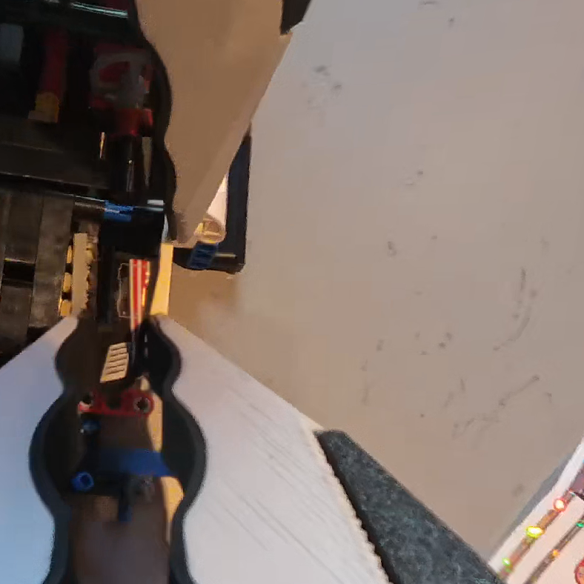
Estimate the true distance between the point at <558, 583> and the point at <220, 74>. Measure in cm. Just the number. 21.2
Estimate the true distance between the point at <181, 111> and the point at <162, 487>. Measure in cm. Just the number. 12.2
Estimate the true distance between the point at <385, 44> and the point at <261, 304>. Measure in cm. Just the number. 11.8
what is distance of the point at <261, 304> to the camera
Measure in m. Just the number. 0.218
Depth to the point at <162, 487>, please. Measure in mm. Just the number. 188
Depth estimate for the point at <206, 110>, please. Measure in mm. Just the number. 119
